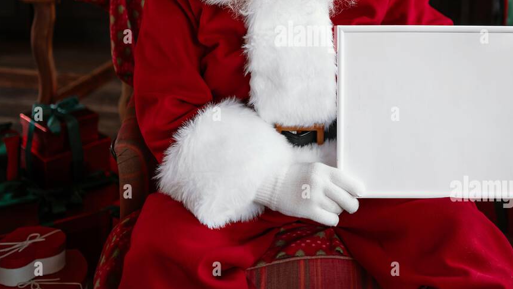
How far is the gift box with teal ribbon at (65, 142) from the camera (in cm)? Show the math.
Endpoints: (21, 142), (110, 142)
Actual size ~ 28.2 cm
Size in pixels = 110 - 21 = 89 px
Focal length ~ 770 px
Distance from the camera = focal length * actual size / size in pixels = 770 * 28.2 / 89 = 244.0 cm
